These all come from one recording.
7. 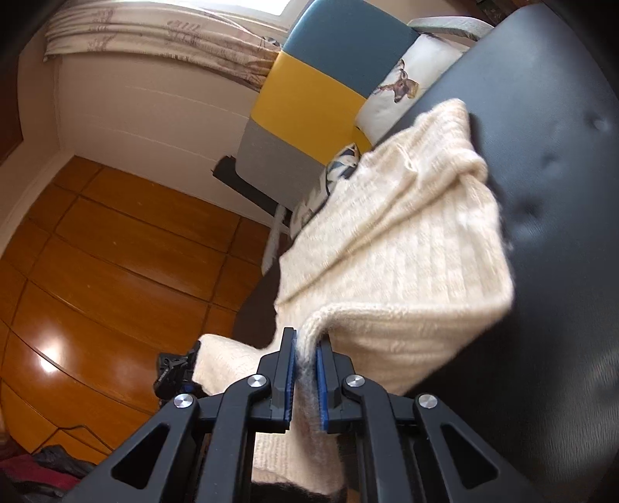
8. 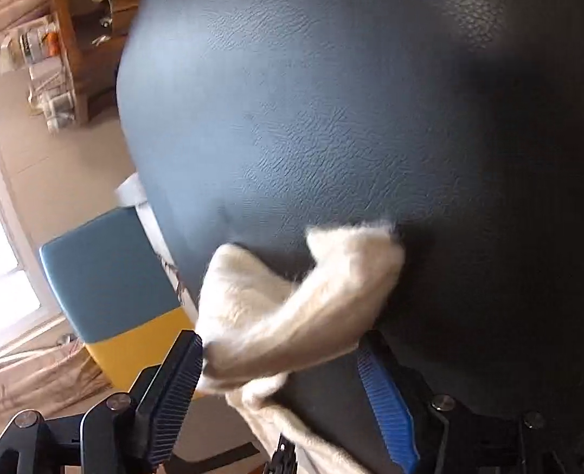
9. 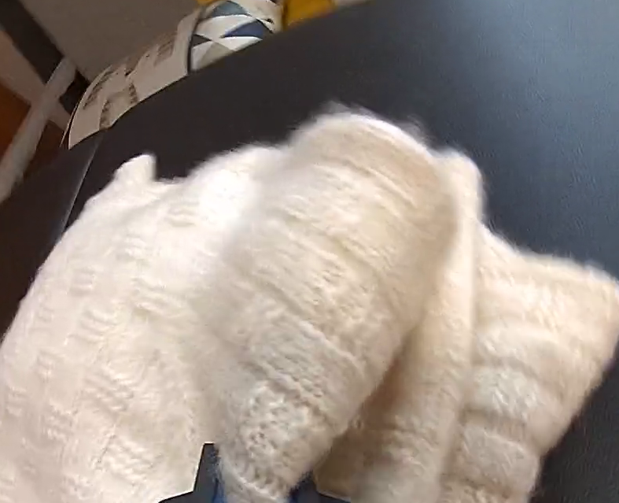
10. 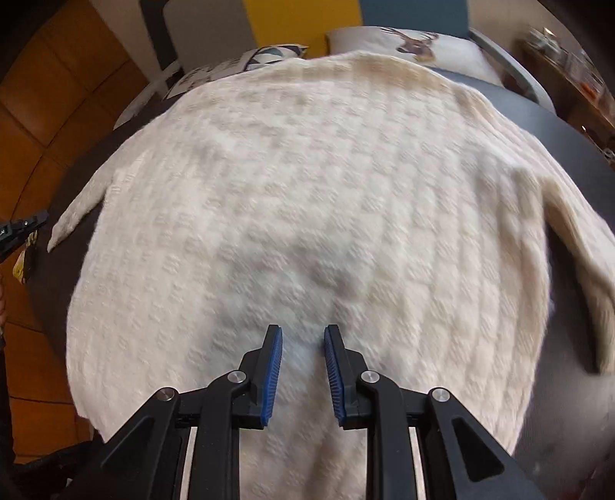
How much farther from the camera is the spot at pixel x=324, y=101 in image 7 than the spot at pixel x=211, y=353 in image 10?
65.7 cm.
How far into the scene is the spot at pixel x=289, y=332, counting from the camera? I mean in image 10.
13.1 cm.
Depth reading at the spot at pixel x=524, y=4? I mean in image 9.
25.4 cm.
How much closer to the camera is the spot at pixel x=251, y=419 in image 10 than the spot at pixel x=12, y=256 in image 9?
42.8 cm.
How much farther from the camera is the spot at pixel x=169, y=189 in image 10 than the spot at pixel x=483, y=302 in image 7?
6.9 cm.
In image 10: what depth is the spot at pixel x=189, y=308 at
14.8 cm.
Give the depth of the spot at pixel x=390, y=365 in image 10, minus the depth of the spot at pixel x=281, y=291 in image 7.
-37.5 cm.
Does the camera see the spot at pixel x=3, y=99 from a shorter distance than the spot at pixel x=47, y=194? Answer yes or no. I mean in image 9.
No.
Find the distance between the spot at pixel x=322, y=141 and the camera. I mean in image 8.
15.5 cm.
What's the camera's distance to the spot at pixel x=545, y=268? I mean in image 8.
9.1 cm.
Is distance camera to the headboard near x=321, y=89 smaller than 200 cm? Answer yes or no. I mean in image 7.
Yes.
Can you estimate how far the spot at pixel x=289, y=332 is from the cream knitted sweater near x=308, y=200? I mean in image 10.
8.6 cm.
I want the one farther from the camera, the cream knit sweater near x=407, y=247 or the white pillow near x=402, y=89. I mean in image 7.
The white pillow.
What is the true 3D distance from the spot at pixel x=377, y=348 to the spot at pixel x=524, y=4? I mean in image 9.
26.2 cm.
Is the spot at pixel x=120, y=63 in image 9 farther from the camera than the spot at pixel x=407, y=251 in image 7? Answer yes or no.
Yes.
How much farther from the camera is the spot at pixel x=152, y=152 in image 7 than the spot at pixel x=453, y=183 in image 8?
118.8 cm.
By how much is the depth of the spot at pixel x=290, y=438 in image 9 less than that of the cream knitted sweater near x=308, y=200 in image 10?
6.0 cm.
